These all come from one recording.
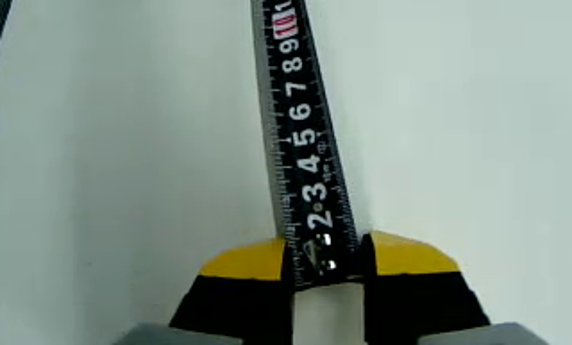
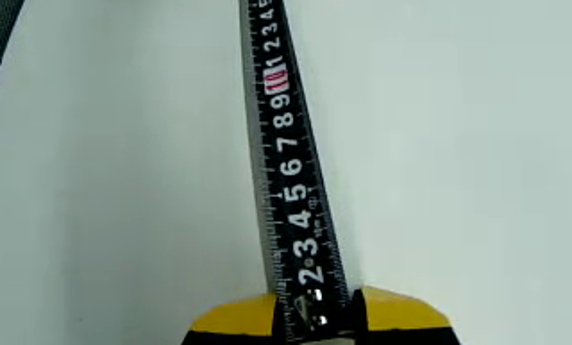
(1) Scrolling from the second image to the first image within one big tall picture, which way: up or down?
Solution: down
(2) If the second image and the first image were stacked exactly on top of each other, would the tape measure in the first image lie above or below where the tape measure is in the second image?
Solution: above
